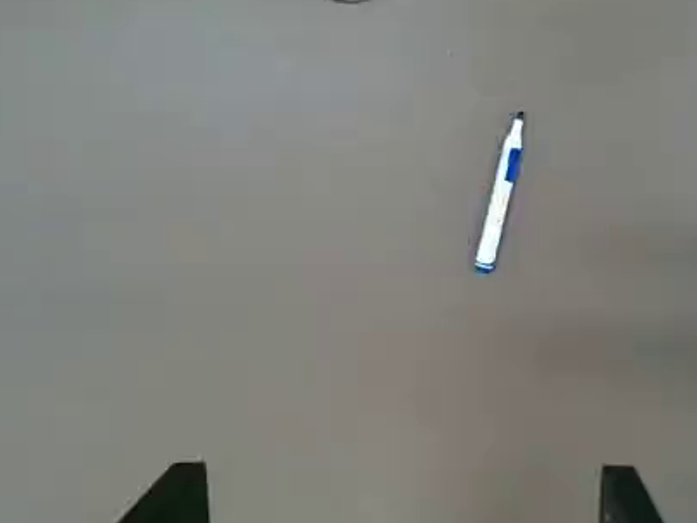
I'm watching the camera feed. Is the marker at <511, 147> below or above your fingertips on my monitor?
Above.
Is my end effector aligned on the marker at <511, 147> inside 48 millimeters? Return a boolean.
False
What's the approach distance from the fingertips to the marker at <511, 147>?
16.3 inches.
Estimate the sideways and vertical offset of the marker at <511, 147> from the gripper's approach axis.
Right: 2.3 inches and up: 3.6 inches.
